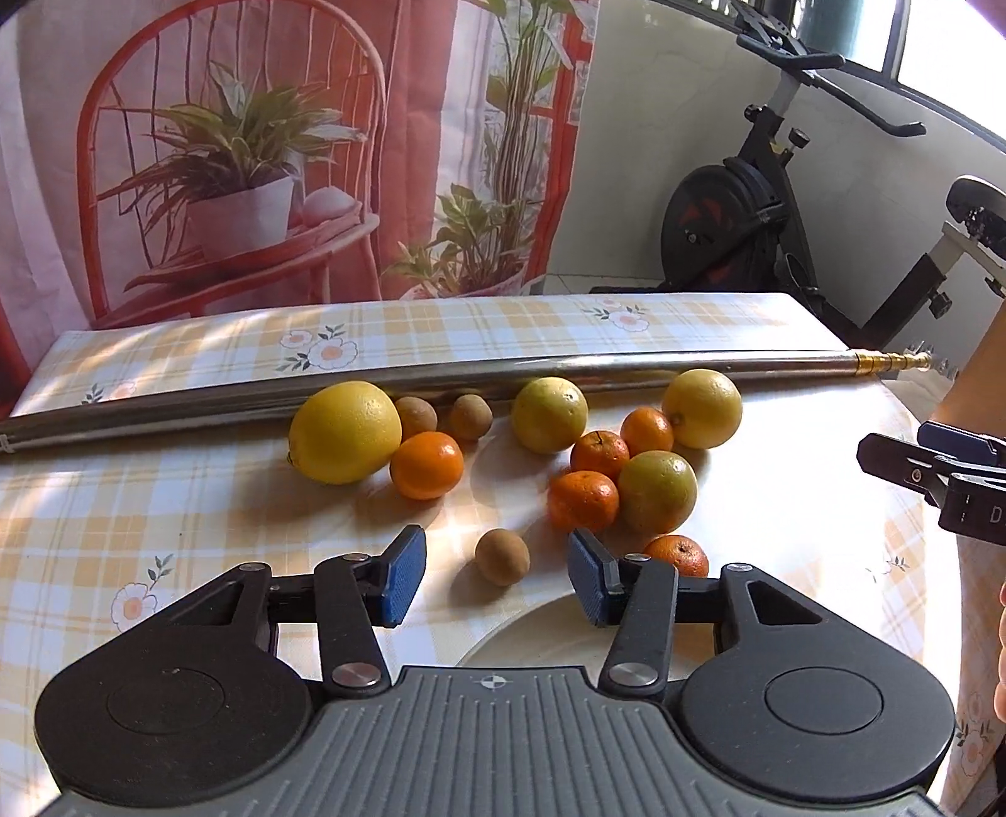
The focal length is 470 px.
Going by the picture, should the large lemon at column 347, row 429 be shifted left or right to make it less off-centre? right
From the camera's view, which side of the large lemon at column 347, row 429 should you push, right or left, to slide it away from the small brown fruit at column 501, row 551? right
If my eyes are on the long metal pole at column 211, row 406 and I'm where the camera is, should I glance right or left to spot the small brown fruit at column 501, row 551? right
Would someone be mistaken to describe the small brown fruit at column 501, row 551 as smaller than the large lemon at column 347, row 429? no
Suppose I mirror this picture across its vertical axis. Would the long metal pole at column 211, row 406 then appear on the left or right? right
